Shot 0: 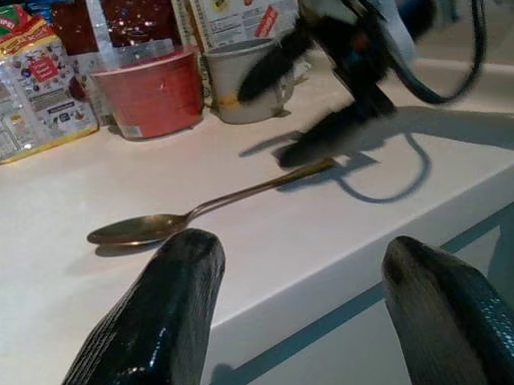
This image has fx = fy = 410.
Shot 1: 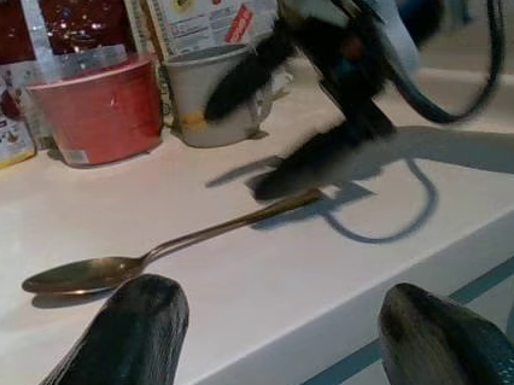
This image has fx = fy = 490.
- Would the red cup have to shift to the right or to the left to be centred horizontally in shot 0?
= right
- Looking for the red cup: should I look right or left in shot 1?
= left
